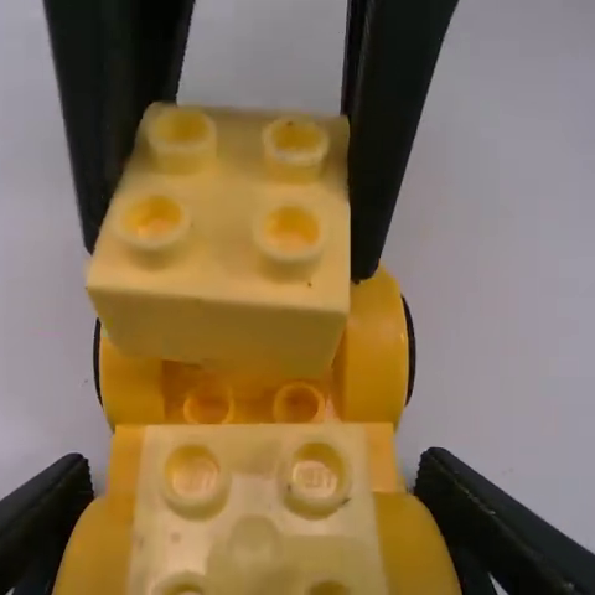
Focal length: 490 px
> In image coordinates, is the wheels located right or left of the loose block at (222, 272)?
Right
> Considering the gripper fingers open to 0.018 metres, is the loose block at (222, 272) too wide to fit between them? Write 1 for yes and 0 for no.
1
